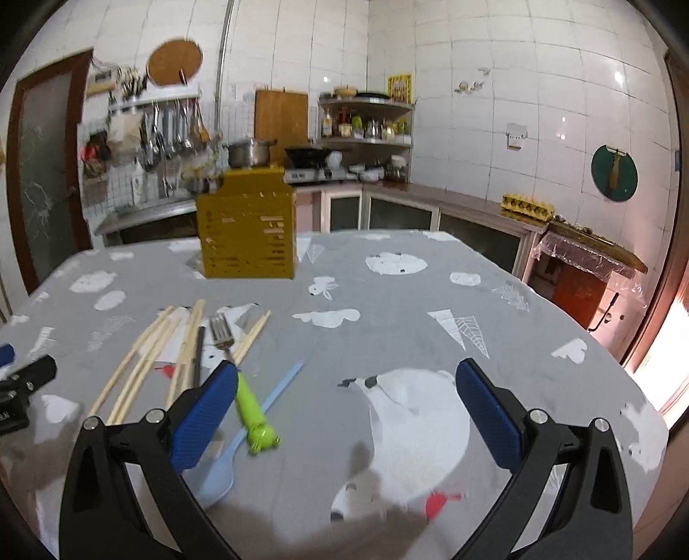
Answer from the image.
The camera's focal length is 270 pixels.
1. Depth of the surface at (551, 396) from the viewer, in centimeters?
19 cm
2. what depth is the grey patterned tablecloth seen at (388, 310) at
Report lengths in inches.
13 in
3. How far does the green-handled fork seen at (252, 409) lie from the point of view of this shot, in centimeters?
17 cm
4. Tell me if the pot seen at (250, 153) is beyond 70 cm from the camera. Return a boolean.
True
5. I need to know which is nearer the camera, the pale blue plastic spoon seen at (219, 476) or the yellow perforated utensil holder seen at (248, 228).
The pale blue plastic spoon
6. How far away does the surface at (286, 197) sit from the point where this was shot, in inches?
14 in
